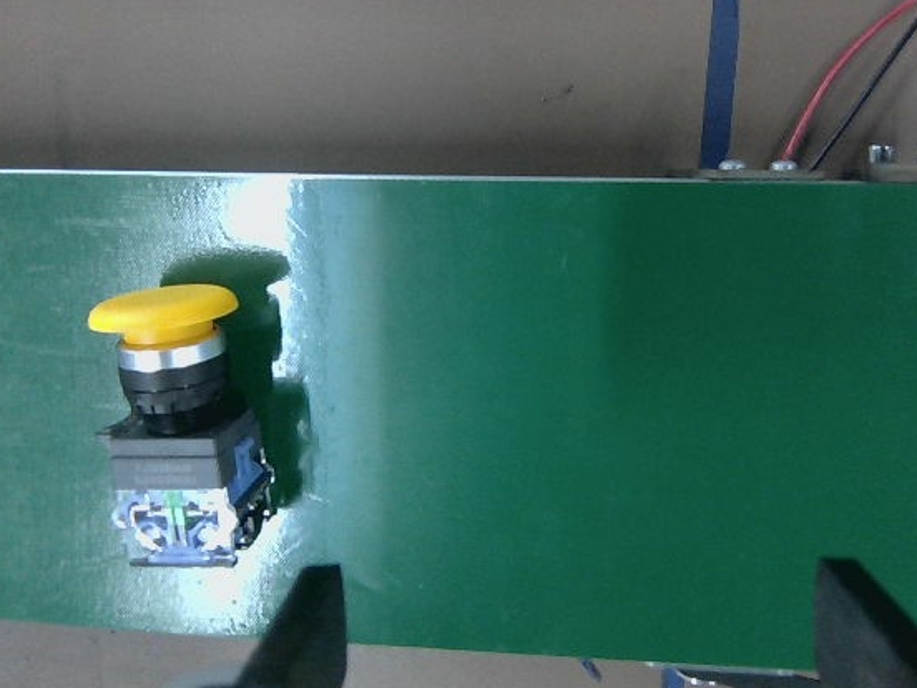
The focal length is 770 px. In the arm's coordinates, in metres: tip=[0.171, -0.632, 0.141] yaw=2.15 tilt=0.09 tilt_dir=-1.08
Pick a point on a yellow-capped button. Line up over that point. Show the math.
Yellow-capped button: at (173, 316)
Where the gripper would land: (579, 464)
Error right in the image ≈ -0.112 m
Error up in the image ≈ 0.049 m
Image right, in the arm's axes = (cos(yaw), sin(yaw)) = (cos(2.15), sin(2.15)) = (-0.547, 0.837)
Image up, in the arm's axes = (-sin(yaw), cos(yaw)) = (-0.837, -0.547)
Move = error right * image right + error up * image up = -0.112 * (-0.547, 0.837) + 0.049 * (-0.837, -0.547) = (0.020, -0.121) m
New position = tip + move = (0.171, -0.632) + (0.020, -0.121) = (0.191, -0.753) m
Distance to move = sqrt(0.020^2 + (-0.121)^2) = 0.123 m
Already lined up (within 0.02 m)? 0.123 >= 0.02, so no
